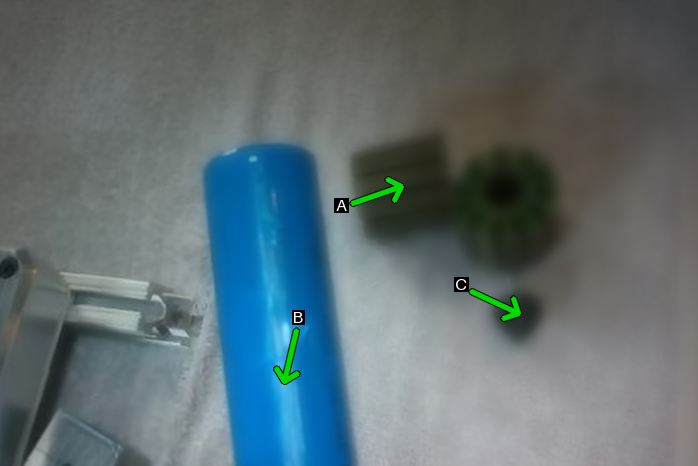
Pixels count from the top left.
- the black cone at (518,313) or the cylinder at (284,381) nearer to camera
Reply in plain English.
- The cylinder is closer to the camera.
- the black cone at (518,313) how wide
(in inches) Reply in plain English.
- 0.7 inches wide.
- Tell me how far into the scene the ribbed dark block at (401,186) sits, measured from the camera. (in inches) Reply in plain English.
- Roughly 14.1 inches.
